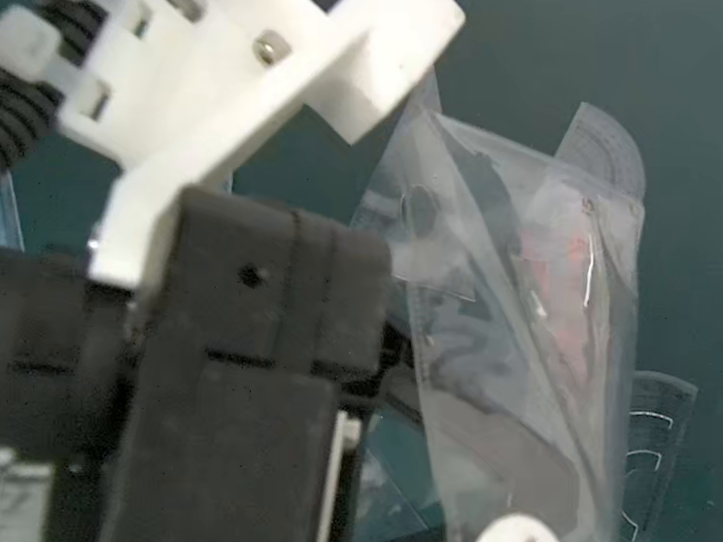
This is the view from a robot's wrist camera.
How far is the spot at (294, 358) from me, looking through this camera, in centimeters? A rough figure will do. That's 11 cm.
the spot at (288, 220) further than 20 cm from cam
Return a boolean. False
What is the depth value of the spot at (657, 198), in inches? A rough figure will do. About 12 in from the camera.
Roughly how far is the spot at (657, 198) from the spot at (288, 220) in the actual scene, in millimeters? Roughly 244 mm.
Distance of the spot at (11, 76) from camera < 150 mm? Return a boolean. True
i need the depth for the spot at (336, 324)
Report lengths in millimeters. Roughly 108 mm from the viewpoint.
